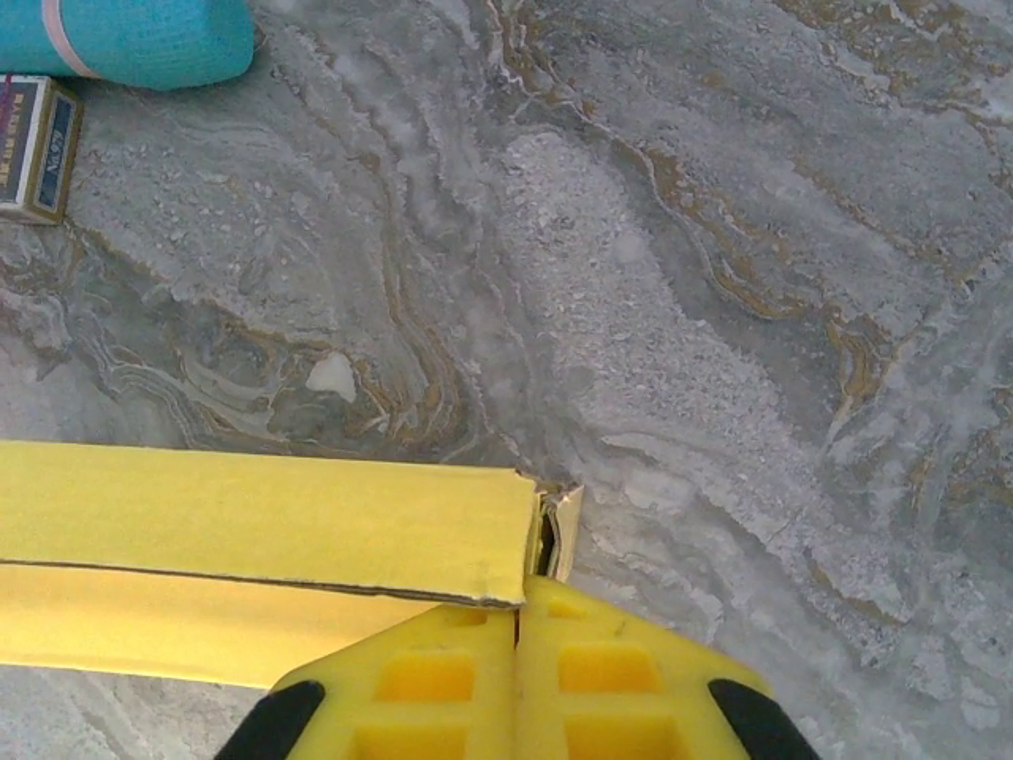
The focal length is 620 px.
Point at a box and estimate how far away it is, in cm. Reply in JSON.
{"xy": [40, 111], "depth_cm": 26.0}
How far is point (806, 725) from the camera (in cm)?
21.1
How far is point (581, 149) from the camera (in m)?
0.246
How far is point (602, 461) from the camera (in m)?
0.231
